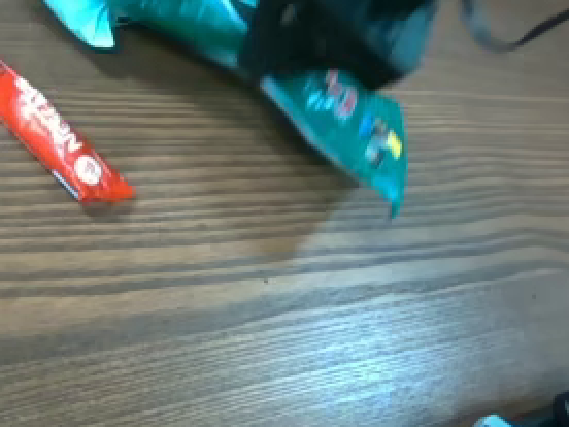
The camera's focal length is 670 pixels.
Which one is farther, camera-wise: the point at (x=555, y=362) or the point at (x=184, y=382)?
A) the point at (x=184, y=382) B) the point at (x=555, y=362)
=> B
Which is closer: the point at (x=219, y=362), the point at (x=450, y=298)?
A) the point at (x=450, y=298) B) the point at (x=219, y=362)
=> B
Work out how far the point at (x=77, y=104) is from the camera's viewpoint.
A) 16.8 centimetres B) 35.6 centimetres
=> B
